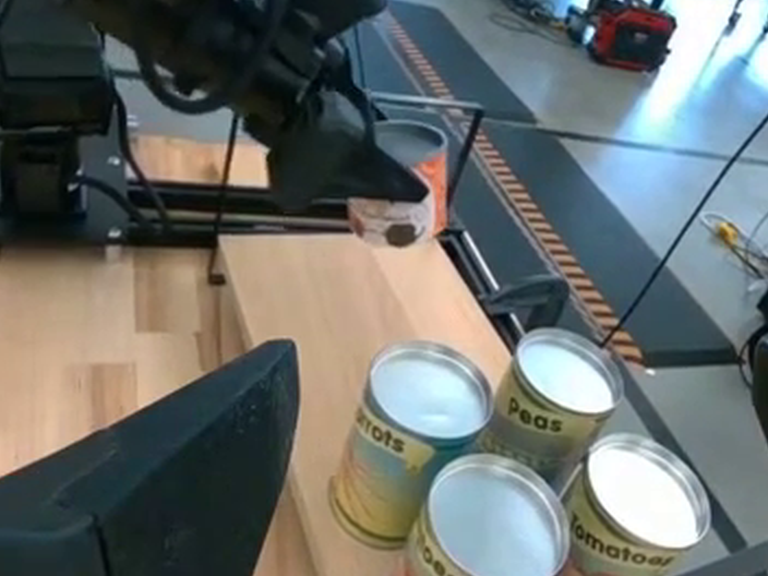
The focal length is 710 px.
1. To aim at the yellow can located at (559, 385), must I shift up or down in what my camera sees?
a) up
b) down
b
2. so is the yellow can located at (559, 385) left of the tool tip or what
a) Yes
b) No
b
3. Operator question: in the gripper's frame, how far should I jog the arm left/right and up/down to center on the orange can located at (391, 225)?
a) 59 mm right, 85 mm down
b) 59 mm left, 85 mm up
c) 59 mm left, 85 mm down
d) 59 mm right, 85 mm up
c
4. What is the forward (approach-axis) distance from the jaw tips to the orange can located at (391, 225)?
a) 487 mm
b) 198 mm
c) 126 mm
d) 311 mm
d
